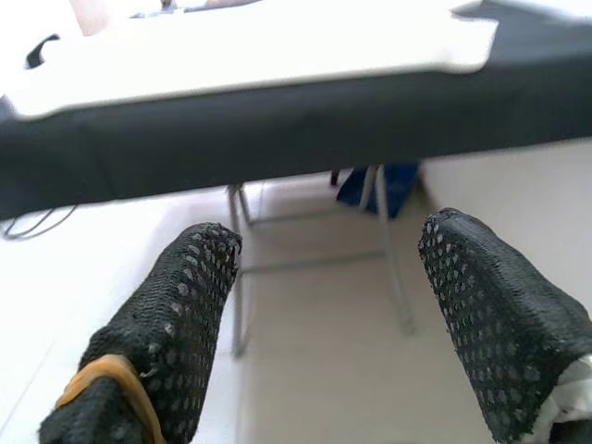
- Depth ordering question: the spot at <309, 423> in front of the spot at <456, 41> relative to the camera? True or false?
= false
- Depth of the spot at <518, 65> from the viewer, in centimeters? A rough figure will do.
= 37
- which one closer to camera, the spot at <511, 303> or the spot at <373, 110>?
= spot at <511, 303>
